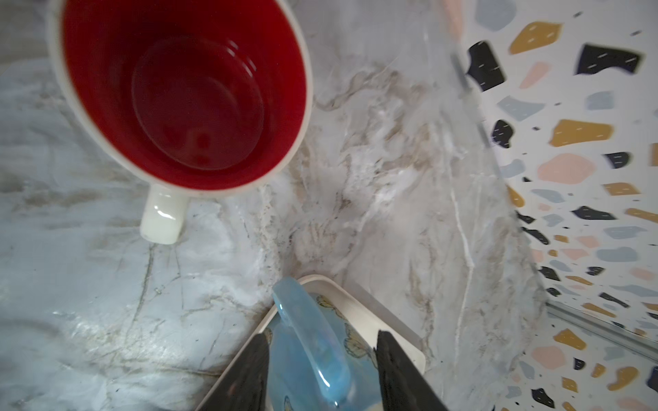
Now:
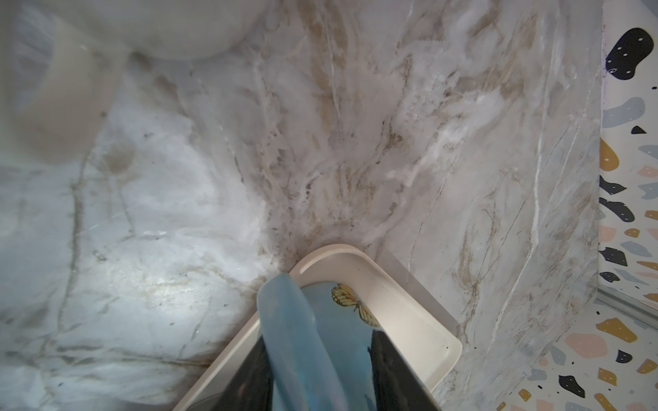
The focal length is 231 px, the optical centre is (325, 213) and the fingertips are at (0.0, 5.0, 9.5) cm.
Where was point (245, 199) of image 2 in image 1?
[250, 248]
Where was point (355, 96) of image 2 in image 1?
[317, 180]
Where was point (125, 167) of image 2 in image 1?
[180, 235]
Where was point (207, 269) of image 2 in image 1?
[223, 297]
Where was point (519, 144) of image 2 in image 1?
[436, 196]
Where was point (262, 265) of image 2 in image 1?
[260, 293]
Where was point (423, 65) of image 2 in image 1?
[358, 159]
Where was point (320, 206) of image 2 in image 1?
[299, 249]
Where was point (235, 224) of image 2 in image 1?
[243, 265]
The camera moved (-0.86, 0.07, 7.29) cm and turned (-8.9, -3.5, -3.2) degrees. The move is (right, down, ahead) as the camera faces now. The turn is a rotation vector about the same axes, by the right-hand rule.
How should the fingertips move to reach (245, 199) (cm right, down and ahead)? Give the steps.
In image 1: (250, 248)
Lens distortion: small
With the camera's turn undone = (250, 248) rotated by (8.9, 3.5, 3.2) degrees = (265, 208)
Shift in x = 265 − 245 = 20 px
Pixels from centre = 265 − 325 = -60 px
Depth = (focal length × move right − pixels from centre × move ahead) ÷ shift = (231 × (-0.86) − (-60) × 7.29) ÷ 20 = (-198.66 − (-437.4)) ÷ 20 = 238.74 ÷ 20 = 11.9 cm
Right of the camera = (x − centre x) × depth ÷ focal length = (245 − 325) × 11.9 ÷ 231 = -4.1 cm
Down from the camera = (y − centre y) × depth ÷ focal length = (199 − 213) × 11.9 ÷ 231 = -0.7 cm
Offset = (right, down, depth) − fingertips = (-4.1, -0.7, 11.9) − (0.0, 5.0, 9.5) = (-4.1, -5.7, 2.4) cm
Is that point where the fingertips would close? no
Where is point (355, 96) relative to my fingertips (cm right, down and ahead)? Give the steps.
In image 1: (317, 180)
Lens distortion: small
With the camera's turn undone = (317, 180) rotated by (8.9, 3.5, 3.2) degrees = (334, 142)
Shift in y = 142 − 96 = 46 px
Pixels from centre = 142 − 213 = -71 px
Depth = (focal length × move down − pixels from centre × move ahead) ÷ shift = (231 × 0.07 − (-71) × 7.29) ÷ 46 = (16.17 − (-517.59)) ÷ 46 = 533.76 ÷ 46 = 11.6 cm
Right of the camera ≈ 1.5 cm
Down from the camera ≈ -5.5 cm
Offset = (right, down, depth) − fingertips = (1.5, -5.5, 11.6) − (0.0, 5.0, 9.5) = (1.5, -10.5, 2.1) cm
Is that point where the fingertips would close? no
